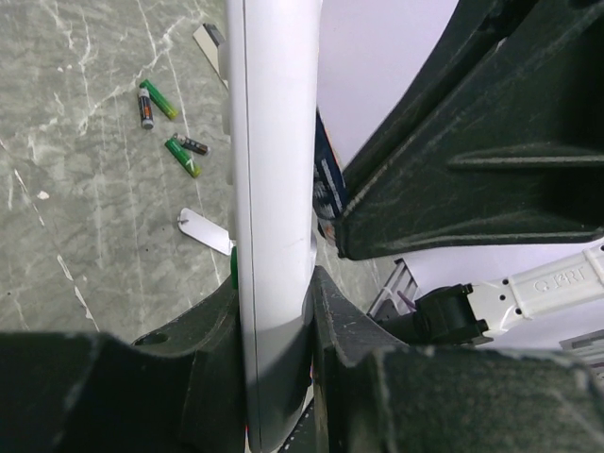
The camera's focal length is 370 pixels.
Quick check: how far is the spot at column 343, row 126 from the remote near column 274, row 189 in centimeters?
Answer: 74.1
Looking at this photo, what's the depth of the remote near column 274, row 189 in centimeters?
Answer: 7.7
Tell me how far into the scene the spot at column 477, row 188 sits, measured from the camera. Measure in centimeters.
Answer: 10.1
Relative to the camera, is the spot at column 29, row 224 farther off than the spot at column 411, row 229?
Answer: yep
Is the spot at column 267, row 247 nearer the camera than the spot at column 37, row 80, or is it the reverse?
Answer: spot at column 267, row 247
